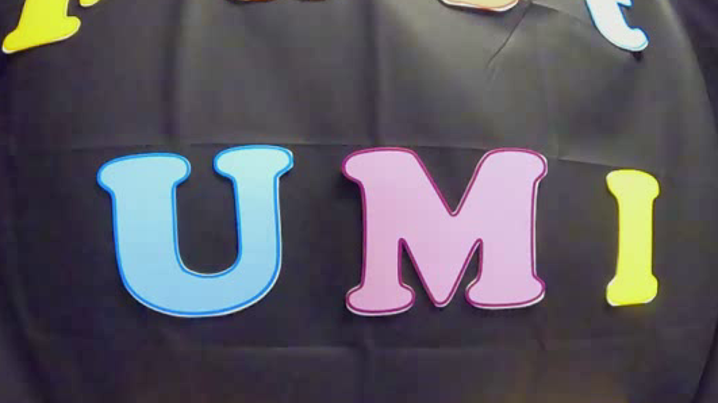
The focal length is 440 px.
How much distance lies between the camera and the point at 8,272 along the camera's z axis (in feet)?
2.026

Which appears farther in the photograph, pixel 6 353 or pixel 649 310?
pixel 649 310

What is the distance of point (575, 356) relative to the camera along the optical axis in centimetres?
74.9

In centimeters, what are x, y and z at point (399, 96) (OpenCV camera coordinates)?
(7.1, -20.3, 71.3)

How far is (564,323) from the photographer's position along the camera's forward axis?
740 millimetres

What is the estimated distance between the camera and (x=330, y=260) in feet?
2.254

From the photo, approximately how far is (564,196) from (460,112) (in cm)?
25.1

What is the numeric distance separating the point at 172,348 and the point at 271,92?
0.527 metres

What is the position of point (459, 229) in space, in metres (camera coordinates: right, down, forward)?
(0.167, 0.049, 0.702)

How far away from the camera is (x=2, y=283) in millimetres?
613

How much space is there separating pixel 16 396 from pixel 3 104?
0.686 meters

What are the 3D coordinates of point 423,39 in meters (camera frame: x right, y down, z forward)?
(0.121, -0.330, 0.720)

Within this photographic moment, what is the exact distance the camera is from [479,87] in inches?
28.61

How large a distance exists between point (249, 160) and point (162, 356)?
41.8cm

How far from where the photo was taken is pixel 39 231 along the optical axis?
24.71 inches

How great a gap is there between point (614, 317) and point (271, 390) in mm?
708

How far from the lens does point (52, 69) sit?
0.628 m

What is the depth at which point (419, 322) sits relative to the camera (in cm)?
70.3

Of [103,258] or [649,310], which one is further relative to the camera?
[649,310]

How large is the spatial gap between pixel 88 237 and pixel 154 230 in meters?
0.134
